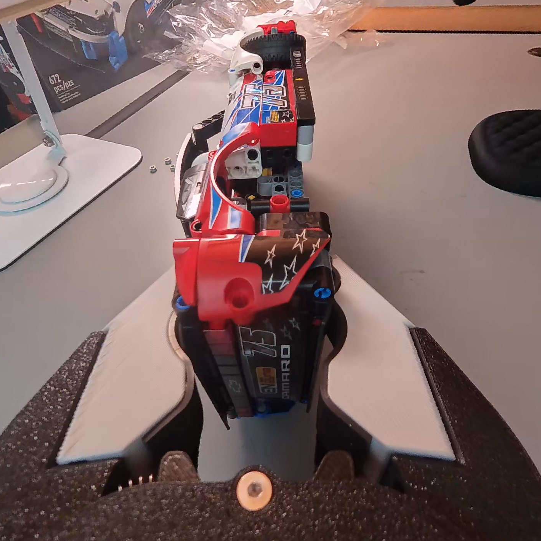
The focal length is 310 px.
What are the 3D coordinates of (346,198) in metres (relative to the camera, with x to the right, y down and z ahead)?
(0.073, -0.068, 0.303)

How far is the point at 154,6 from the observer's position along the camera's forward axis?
1.827 feet

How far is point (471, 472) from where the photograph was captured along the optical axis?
56 millimetres

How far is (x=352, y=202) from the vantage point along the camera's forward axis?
0.981ft

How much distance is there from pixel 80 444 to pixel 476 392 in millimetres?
88

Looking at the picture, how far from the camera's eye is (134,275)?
0.263 meters

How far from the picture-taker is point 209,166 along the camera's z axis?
4.93 inches

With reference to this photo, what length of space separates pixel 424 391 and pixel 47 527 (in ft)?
0.257

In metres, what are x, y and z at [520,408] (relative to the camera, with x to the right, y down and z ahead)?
(0.139, 0.078, 0.169)

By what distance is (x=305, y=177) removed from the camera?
331mm

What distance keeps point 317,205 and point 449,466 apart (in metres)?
0.262

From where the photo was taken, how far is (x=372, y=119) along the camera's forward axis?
1.294ft

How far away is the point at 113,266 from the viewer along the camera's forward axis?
273 mm

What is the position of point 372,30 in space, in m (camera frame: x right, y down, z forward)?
(0.182, -0.425, 0.588)

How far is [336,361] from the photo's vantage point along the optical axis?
0.264ft
